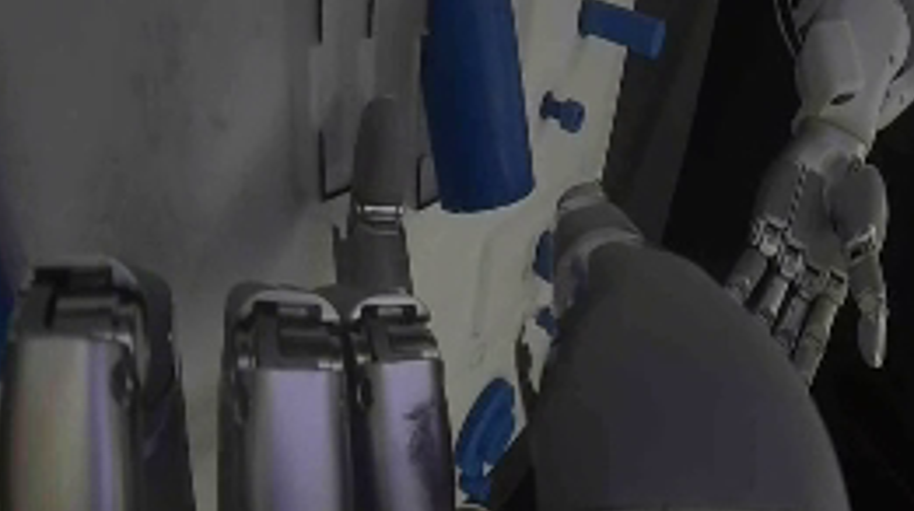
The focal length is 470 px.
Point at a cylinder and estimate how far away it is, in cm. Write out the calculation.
Position in the image: (474, 82)
Edges: (421, 90), (519, 78)
Apparent span = sqrt((519 - 421)**2 + (90 - 78)**2) = 99 px
Physical span ~ 3.1 cm
Depth = focal length * physical span / apparent span = 470 * 3.1 / 99 = 14.7 cm
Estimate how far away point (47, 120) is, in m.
0.08
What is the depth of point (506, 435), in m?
0.32
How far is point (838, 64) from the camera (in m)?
0.27
